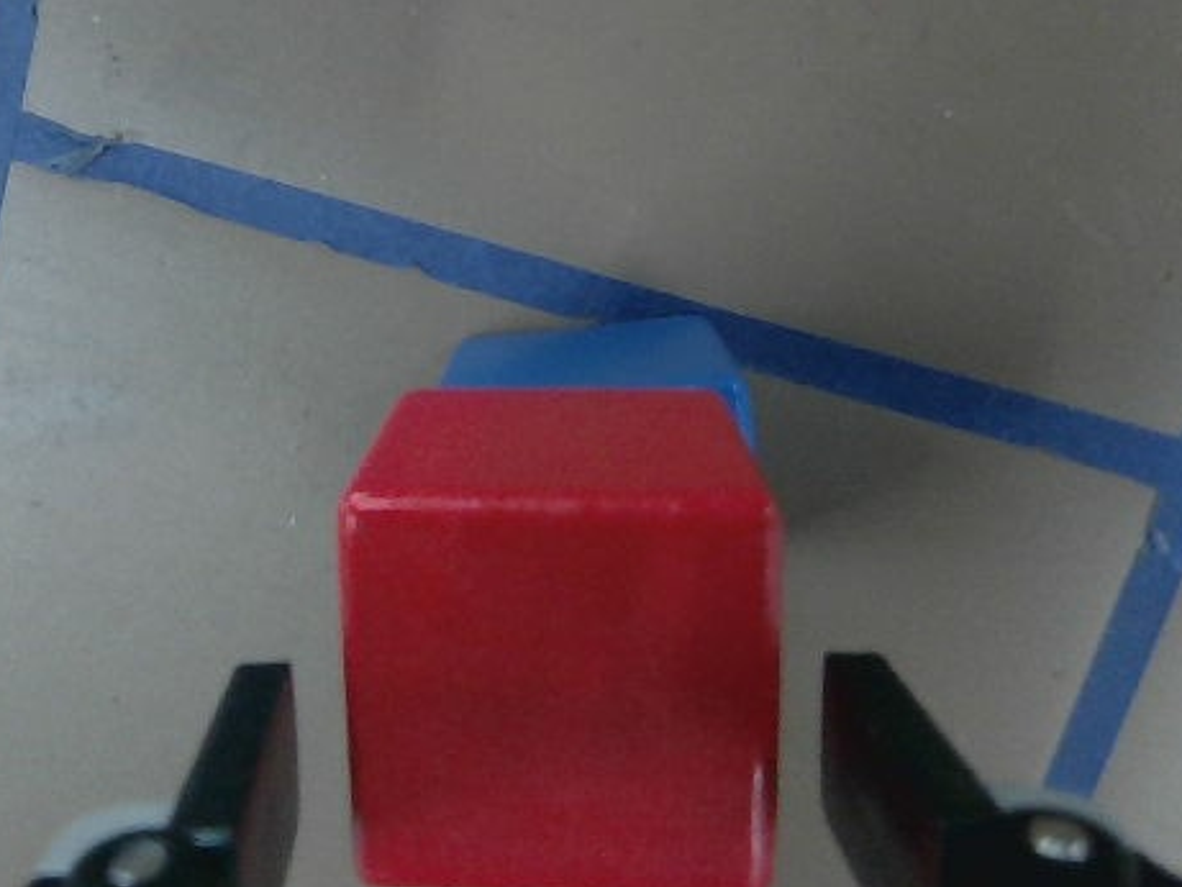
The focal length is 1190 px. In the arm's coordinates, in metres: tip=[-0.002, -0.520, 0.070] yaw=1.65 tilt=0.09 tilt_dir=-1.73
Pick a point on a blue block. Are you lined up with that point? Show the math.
Blue block: at (606, 365)
Spot straight below the gripper: (554, 711)
Error right in the image ≈ 0.008 m
Error up in the image ≈ 0.040 m
Image right, in the arm's axes = (cos(yaw), sin(yaw)) = (cos(1.65), sin(1.65)) = (-0.079, 0.997)
Image up, in the arm's axes = (-sin(yaw), cos(yaw)) = (-0.997, -0.079)
Move = error right × image right + error up × image up = 0.008 × (-0.079, 0.997) + 0.040 × (-0.997, -0.079) = (-0.041, 0.005) m
Goal = tip + move = (-0.002, -0.520) + (-0.041, 0.005) = (-0.043, -0.515) m
Length of the move = √((-0.041)² + 0.005²) = 0.041 m
Lined up (within 0.02 m)? 0.041 ≥ 0.02, so no
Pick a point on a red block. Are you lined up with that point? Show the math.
Red block: at (562, 626)
Spot straight below the gripper: (554, 711)
Error right in the image ≈ 0.001 m
Error up in the image ≈ 0.021 m
Image right, in the arm's axes = (cos(yaw), sin(yaw)) = (cos(1.65), sin(1.65)) = (-0.079, 0.997)
Image up, in the arm's axes = (-sin(yaw), cos(yaw)) = (-0.997, -0.079)
Move = error right × image right + error up × image up = 0.001 × (-0.079, 0.997) + 0.021 × (-0.997, -0.079) = (-0.021, -0.001) m
Goal = tip + move = (-0.002, -0.520) + (-0.021, -0.001) = (-0.023, -0.521) m
Length of the move = √((-0.021)² + (-0.001)²) = 0.021 m
Lined up (within 0.02 m)? 0.021 ≥ 0.02, so no
